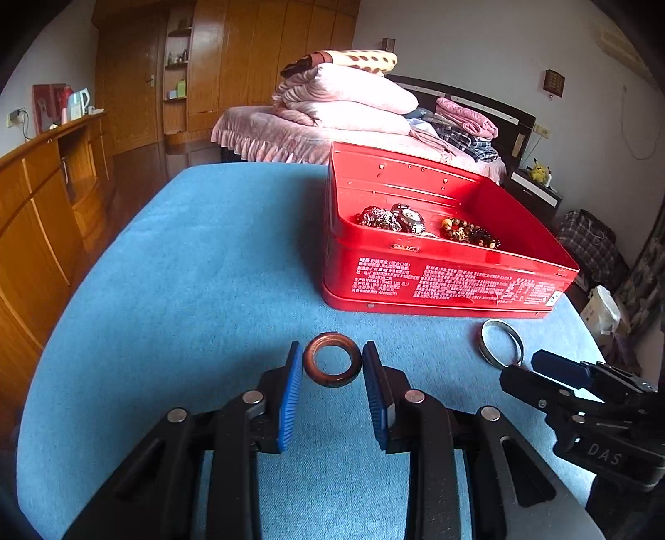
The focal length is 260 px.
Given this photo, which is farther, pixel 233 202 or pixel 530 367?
pixel 233 202

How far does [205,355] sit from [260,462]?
2.86 inches

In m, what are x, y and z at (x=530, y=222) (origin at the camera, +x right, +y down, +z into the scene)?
(0.244, -0.075, 0.239)

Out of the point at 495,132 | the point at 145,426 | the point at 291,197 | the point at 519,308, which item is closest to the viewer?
the point at 145,426

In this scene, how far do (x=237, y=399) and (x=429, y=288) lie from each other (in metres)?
0.14

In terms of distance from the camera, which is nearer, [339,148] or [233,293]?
[233,293]

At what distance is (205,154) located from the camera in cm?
233.3

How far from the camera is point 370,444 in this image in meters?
0.12

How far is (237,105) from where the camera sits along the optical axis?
2469 millimetres

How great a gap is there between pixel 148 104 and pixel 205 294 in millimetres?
3804

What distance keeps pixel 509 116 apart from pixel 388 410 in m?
2.73

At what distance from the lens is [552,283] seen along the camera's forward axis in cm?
16.9

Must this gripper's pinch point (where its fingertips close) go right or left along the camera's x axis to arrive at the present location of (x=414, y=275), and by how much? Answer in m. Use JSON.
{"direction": "right", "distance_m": 0.053}

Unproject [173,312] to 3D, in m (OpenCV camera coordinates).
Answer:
(-0.114, 0.021, 0.157)

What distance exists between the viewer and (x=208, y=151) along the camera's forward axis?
236.0 centimetres

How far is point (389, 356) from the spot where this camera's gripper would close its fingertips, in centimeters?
4.8

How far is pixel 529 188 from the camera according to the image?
148.8cm

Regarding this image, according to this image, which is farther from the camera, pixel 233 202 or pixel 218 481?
pixel 233 202

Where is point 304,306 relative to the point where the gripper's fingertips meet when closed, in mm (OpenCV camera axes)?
(-20, -18, 50)

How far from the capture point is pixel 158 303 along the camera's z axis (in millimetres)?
160

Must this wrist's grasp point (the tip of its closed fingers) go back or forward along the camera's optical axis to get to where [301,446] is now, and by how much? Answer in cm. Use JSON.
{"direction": "back", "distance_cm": 2.0}

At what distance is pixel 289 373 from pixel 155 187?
2098 mm

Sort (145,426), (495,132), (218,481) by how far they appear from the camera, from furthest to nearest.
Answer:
(495,132)
(145,426)
(218,481)

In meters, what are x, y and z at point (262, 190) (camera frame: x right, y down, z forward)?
(-0.092, -0.120, 0.310)

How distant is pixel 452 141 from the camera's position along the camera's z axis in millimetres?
1440

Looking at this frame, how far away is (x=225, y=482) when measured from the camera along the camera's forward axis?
0.04 meters

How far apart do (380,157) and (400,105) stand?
112.7 centimetres
